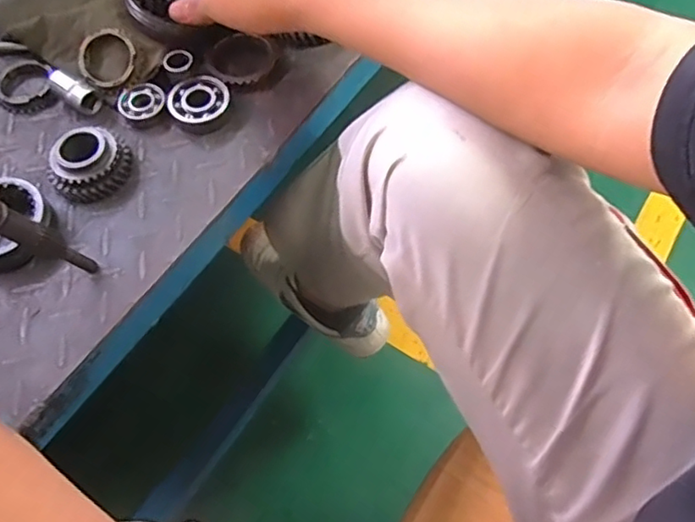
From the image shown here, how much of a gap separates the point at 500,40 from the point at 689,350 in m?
0.25

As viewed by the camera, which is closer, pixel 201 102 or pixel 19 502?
pixel 19 502

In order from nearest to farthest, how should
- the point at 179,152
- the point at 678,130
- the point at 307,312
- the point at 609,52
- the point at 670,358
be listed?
the point at 678,130 → the point at 609,52 → the point at 670,358 → the point at 179,152 → the point at 307,312

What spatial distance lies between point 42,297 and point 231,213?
0.15 m

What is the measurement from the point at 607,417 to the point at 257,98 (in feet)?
1.22

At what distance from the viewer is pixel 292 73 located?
1.696 ft

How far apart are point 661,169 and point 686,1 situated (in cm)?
173.8

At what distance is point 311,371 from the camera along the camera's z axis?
999 millimetres

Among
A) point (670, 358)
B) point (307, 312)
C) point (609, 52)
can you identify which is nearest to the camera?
point (609, 52)

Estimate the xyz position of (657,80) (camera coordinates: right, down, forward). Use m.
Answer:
(0.162, -0.094, 0.304)

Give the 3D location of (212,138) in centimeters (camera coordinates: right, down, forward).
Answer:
(-11.4, -10.3, 48.7)

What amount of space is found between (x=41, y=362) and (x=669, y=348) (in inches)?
16.88

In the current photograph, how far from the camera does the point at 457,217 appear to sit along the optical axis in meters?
0.38

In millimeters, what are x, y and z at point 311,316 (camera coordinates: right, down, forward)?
(-50, 76, 797)

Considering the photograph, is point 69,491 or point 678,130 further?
point 678,130

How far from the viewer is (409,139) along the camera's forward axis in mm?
393

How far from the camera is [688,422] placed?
15.94 inches

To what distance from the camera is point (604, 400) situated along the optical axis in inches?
15.56

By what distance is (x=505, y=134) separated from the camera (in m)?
0.38

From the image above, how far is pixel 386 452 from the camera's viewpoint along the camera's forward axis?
959 millimetres

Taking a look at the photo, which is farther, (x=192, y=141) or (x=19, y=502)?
(x=192, y=141)

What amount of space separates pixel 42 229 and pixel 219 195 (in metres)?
0.13

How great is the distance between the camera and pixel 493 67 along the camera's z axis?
359 mm
